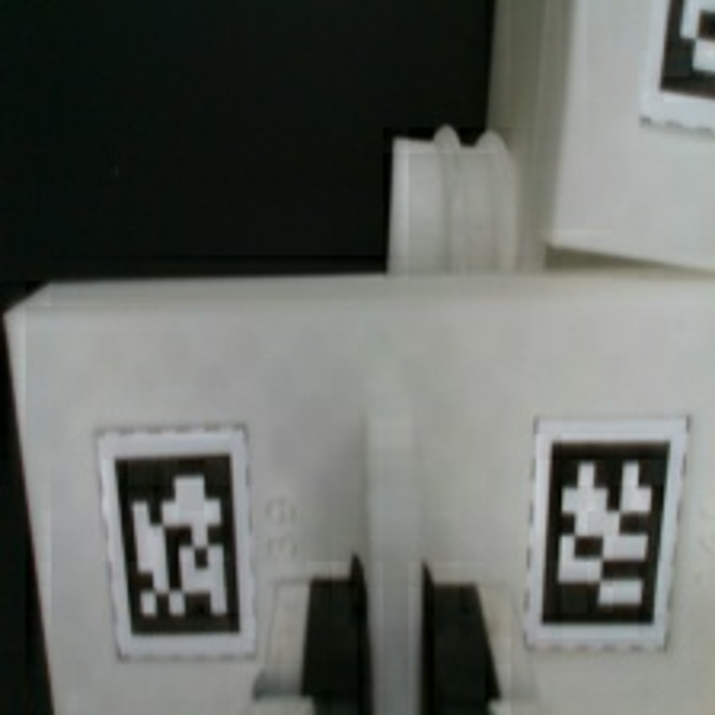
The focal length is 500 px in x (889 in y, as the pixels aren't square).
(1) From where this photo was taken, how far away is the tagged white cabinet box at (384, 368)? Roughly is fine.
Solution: Roughly 10 centimetres.
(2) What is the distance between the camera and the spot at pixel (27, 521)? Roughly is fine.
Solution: Roughly 15 centimetres.
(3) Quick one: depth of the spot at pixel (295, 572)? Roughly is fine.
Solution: Roughly 11 centimetres.
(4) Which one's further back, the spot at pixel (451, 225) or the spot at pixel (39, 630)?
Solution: The spot at pixel (39, 630).
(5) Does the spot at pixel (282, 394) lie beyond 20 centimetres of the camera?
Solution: No.
